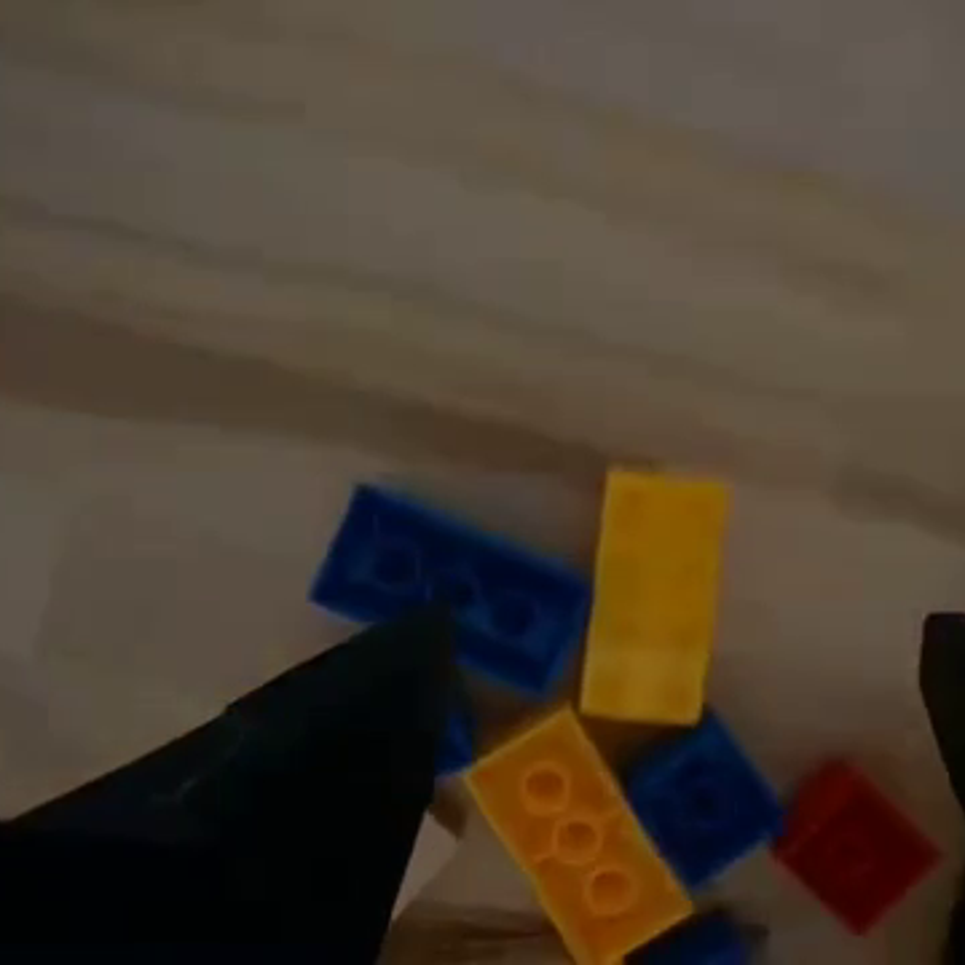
If paint floods the photo upward from the bottom, does the small blue studded brick seen at 406,558 stay clear of it longer than the small red brick seen at 853,845?
yes
If you stood opposite the camera facing the lens, which side is the small red brick seen at 853,845 on, left or right?
left
Suppose a pointer is wrongly resting on the small blue studded brick seen at 406,558 instead of the small red brick seen at 853,845. To fix it, should it slide left or right in the picture?
right
